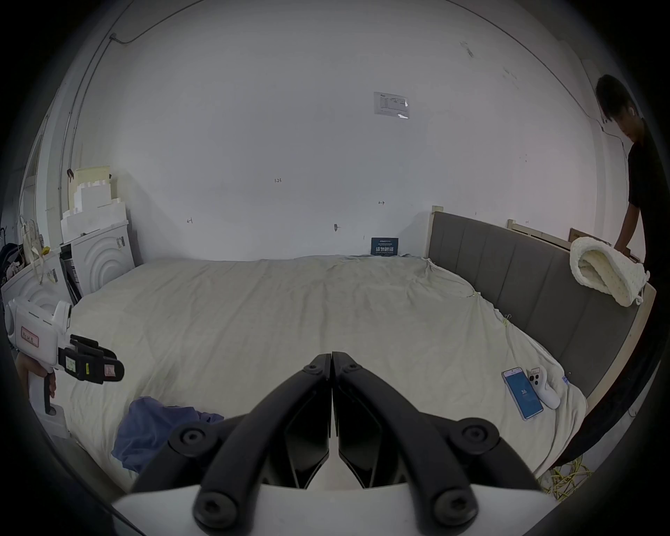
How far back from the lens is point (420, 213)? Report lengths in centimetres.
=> 117.0
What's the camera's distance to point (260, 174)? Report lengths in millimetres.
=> 1028
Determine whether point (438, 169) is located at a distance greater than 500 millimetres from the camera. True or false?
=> true
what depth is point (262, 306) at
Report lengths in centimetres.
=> 65.1
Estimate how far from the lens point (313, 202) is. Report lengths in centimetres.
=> 111.3
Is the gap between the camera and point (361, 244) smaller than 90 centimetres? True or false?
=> false
